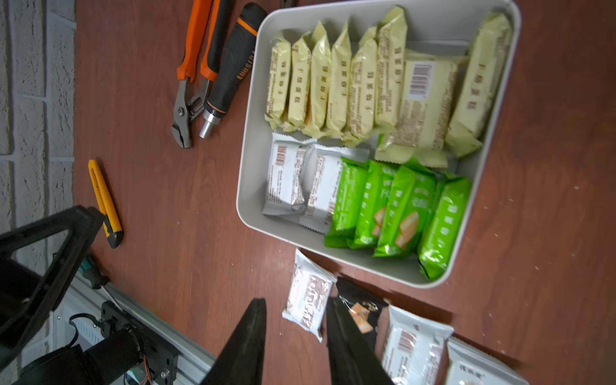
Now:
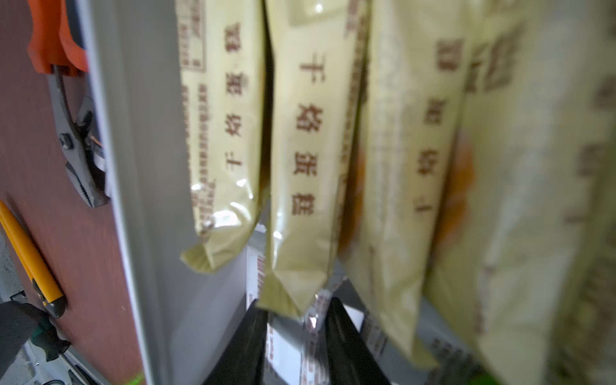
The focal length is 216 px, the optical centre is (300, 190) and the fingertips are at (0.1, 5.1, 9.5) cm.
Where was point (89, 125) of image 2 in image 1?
[194, 104]
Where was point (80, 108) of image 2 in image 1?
[191, 97]
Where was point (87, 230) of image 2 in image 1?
[167, 170]
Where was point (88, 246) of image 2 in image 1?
[162, 182]
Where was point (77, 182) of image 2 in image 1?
[177, 134]
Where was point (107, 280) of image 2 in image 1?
[171, 203]
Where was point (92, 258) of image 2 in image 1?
[163, 190]
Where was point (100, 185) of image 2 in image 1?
[191, 136]
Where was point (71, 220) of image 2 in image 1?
[154, 166]
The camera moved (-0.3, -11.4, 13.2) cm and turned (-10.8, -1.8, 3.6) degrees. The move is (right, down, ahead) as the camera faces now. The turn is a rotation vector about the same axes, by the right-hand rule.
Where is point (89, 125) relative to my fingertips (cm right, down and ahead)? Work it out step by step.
Same point in image 1: (194, 104)
Lens distortion: small
Corrected for the turn = (194, 104) rotated by (10.8, 1.8, -3.6) degrees = (186, 62)
Disparity in x = 186 - 89 = 97 px
Pixels from centre = 186 - 300 = -114 px
Depth = (focal length * move right - pixels from centre * move ahead) / disparity = (216 * (-0.3) - (-114) * 13.2) / 97 = (-64.8 - (-1504.8)) / 97 = 1440 / 97 = 14.8 cm
Right of the camera ~ -14.5 cm
Down from the camera ~ -4.1 cm
From the fingertips = (right, down, depth) - fingertips = (-14.5, -4.1, 14.8) - (0.1, 5.1, 9.5) = (-14.6, -9.2, 5.3) cm
Between the fingers? no
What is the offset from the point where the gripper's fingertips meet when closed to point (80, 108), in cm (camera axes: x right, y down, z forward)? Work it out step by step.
Same point in image 1: (191, 97)
Lens distortion: small
Corrected for the turn = (191, 97) rotated by (10.8, 1.8, -3.6) degrees = (181, 54)
Disparity in x = 181 - 80 = 101 px
Pixels from centre = 181 - 300 = -119 px
Depth = (focal length * move right - pixels from centre * move ahead) / disparity = (216 * (-0.3) - (-119) * 13.2) / 101 = (-64.8 - (-1570.8)) / 101 = 1506 / 101 = 14.9 cm
Right of the camera ~ -15.2 cm
Down from the camera ~ -5.3 cm
From the fingertips = (right, down, depth) - fingertips = (-15.2, -5.3, 14.9) - (0.1, 5.1, 9.5) = (-15.3, -10.4, 5.4) cm
Between the fingers? no
